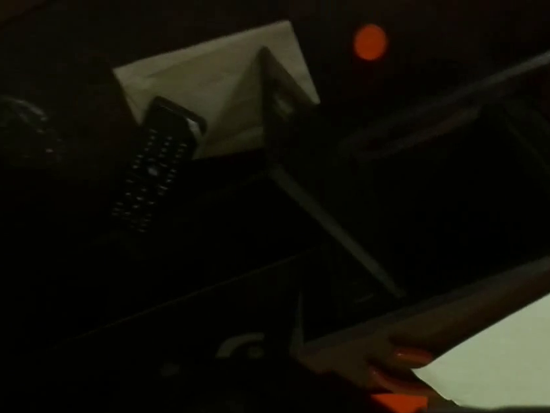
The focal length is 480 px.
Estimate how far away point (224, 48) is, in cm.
46.1
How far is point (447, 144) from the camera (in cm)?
53.9
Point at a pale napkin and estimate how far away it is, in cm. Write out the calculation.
Position in the image: (210, 79)
Edge pixels: (204, 42), (235, 152)
Apparent size = √((235 − 204)² + (152 − 42)²) = 114 px
True size ≈ 11.4 cm
Depth = focal length × true size / apparent size = 480 × 11.4 / 114 = 48.0 cm
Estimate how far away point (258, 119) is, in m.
0.511
